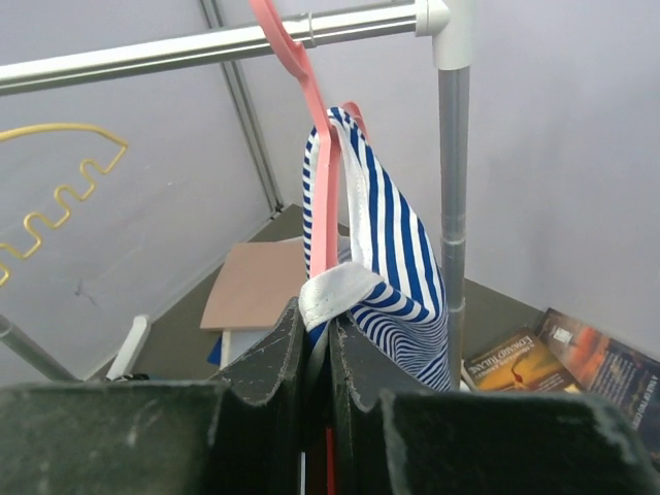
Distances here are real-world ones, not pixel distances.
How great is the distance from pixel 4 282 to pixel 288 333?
74.0 centimetres

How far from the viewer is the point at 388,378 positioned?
0.078m

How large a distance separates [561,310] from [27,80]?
2.455 feet

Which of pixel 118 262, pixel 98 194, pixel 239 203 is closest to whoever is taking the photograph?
pixel 98 194

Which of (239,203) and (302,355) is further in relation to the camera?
(239,203)

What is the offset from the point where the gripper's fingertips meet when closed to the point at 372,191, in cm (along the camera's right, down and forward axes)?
(2.1, -4.4, 1.4)

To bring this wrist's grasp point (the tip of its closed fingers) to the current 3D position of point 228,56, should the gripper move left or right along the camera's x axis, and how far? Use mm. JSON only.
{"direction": "left", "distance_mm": 61}

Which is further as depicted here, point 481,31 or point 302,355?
point 481,31

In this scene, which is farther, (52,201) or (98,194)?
(98,194)

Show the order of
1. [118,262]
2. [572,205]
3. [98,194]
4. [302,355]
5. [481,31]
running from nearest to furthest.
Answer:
1. [302,355]
2. [481,31]
3. [572,205]
4. [98,194]
5. [118,262]

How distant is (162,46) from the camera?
0.252 metres

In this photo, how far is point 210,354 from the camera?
0.746 m

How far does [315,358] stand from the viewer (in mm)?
105

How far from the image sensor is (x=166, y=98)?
73.6cm

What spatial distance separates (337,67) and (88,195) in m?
0.470

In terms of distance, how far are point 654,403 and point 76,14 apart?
993 millimetres

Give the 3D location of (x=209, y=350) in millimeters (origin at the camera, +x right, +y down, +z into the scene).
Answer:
(-224, 185, 752)

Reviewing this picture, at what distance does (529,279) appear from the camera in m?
0.678

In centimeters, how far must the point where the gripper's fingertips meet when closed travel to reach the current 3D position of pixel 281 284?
66.5

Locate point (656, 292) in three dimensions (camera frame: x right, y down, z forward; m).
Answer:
(0.446, 0.057, 0.545)

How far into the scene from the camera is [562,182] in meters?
0.535

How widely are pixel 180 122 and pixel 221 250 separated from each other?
12.78 inches

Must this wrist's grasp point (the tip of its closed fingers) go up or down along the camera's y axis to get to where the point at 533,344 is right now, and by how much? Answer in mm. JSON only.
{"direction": "down", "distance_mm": 124}

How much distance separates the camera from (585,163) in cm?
50.1

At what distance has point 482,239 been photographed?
69.1 centimetres

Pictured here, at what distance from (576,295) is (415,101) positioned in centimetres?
39.6

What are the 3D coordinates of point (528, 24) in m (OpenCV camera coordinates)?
(0.222, -0.254, 0.447)
